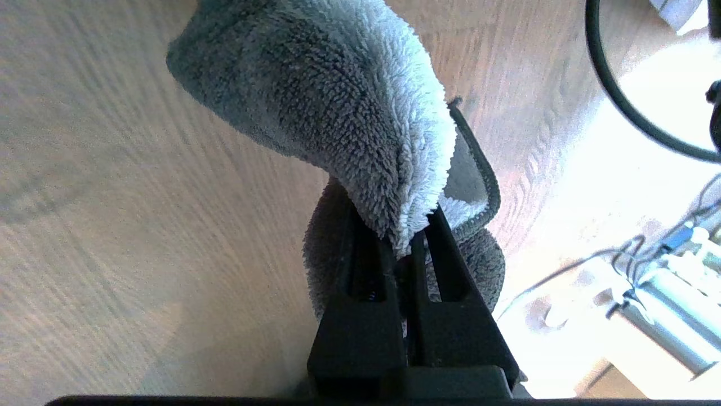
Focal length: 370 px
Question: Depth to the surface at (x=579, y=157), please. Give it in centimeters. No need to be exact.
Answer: 59 centimeters

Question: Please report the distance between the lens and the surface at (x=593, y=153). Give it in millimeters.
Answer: 605 millimeters

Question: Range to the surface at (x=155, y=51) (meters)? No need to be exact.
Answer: 0.23 meters

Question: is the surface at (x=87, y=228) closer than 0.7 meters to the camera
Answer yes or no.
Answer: Yes

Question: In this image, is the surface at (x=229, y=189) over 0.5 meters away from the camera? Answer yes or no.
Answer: No

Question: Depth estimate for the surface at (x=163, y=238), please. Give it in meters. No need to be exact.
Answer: 0.32 meters

